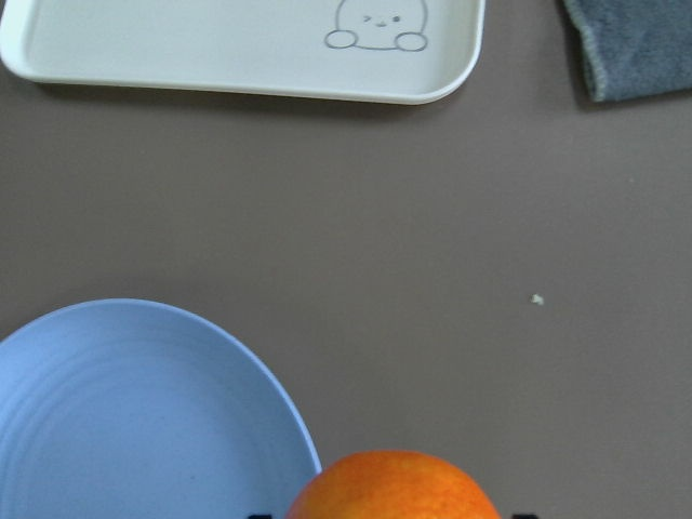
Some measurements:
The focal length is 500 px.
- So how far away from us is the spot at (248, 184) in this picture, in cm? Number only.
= 28.9
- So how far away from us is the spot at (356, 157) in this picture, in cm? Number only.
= 28.1
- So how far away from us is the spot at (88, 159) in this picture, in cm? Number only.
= 31.0
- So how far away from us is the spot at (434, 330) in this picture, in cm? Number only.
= 25.8
